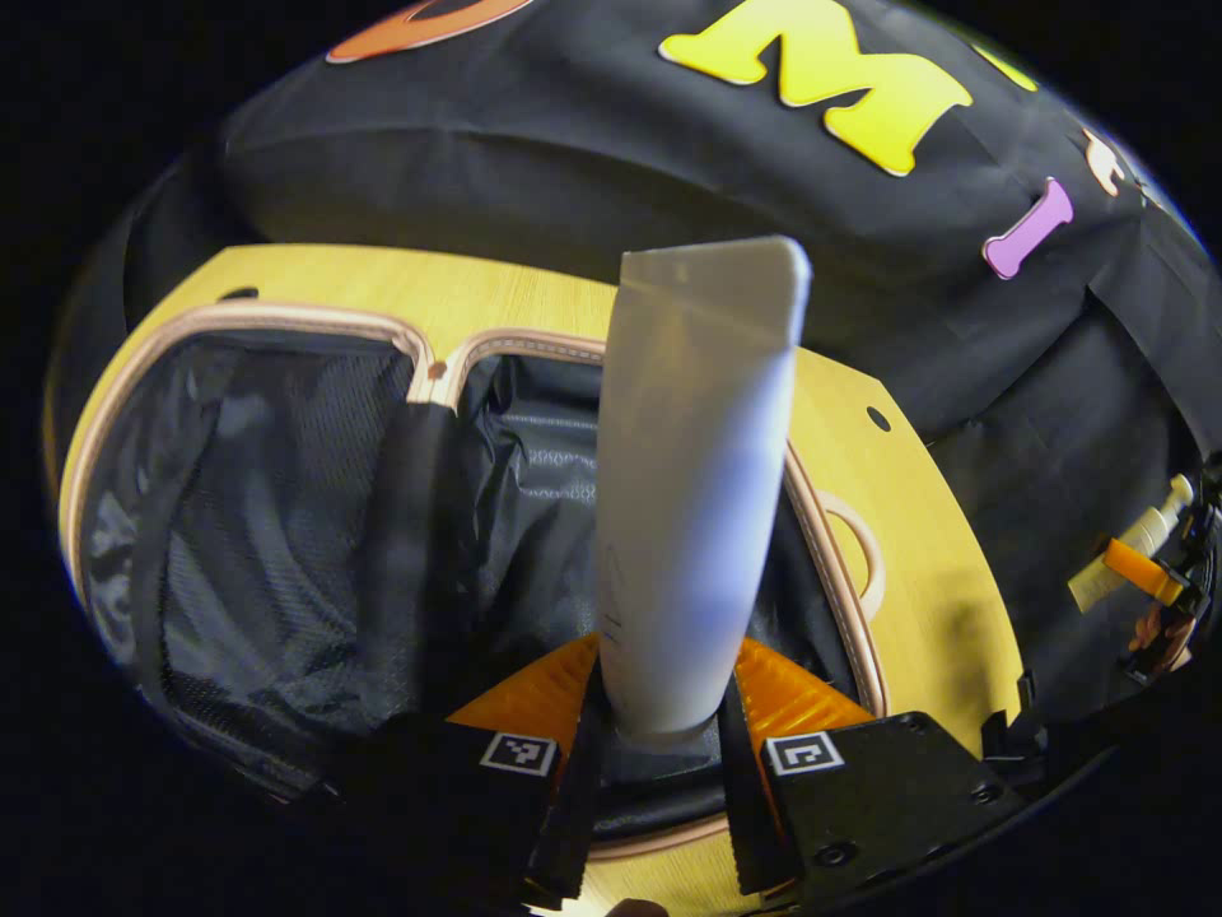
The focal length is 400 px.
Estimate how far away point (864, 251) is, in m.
0.398
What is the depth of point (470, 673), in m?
0.127
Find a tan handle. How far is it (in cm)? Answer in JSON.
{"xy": [850, 517], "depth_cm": 36.5}
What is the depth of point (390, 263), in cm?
28.3
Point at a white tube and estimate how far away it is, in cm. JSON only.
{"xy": [708, 297], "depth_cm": 5.5}
